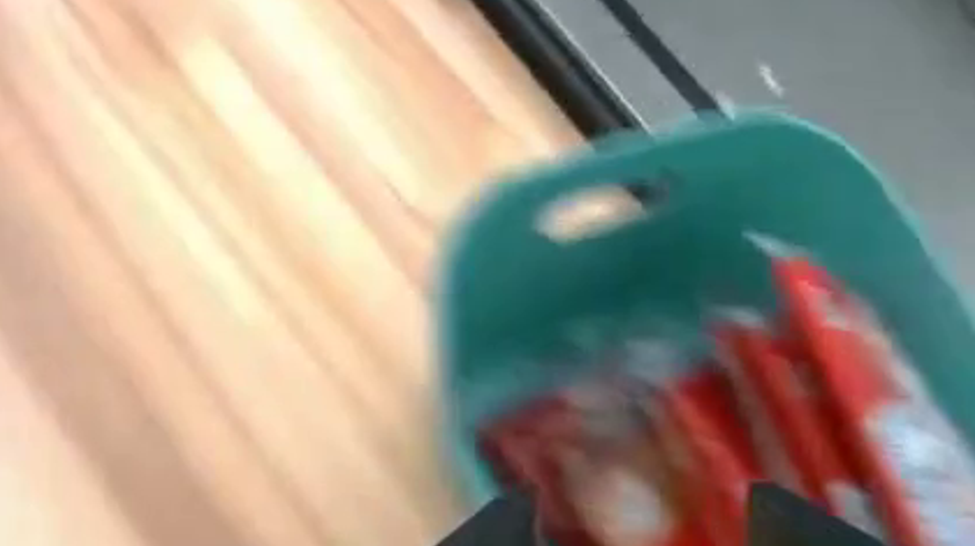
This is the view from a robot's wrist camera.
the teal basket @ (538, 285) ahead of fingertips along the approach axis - 21.0 cm
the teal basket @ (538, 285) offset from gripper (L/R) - Left by 3.1 cm
